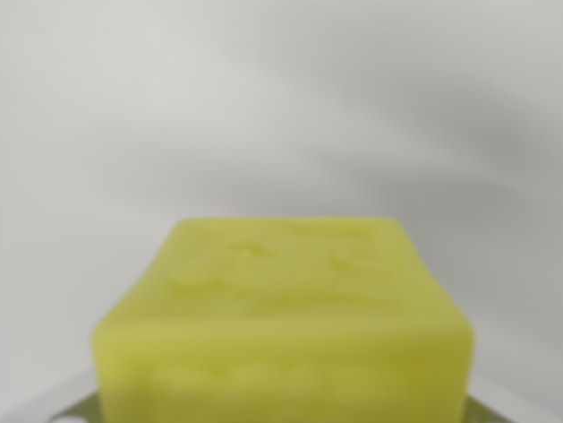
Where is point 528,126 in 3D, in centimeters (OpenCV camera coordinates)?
(12.8, -4.4, 23.4)

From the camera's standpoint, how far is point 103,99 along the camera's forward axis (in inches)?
9.18

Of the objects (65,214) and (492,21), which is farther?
(65,214)

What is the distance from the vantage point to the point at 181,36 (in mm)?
225

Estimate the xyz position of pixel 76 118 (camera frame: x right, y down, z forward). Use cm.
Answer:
(-10.5, -4.8, 23.6)

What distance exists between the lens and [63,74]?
0.23m

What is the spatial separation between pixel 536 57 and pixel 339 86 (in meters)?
0.10

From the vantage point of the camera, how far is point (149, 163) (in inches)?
9.56

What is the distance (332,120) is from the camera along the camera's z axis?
0.23m

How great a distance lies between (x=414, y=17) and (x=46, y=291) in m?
0.25

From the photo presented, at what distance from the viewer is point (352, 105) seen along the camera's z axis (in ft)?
0.76

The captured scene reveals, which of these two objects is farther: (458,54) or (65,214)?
(65,214)

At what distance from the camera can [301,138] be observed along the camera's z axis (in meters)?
0.24

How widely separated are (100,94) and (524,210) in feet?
0.76

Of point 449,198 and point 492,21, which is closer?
point 492,21

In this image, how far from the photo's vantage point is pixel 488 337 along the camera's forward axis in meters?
0.27

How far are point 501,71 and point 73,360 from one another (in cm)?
28.9
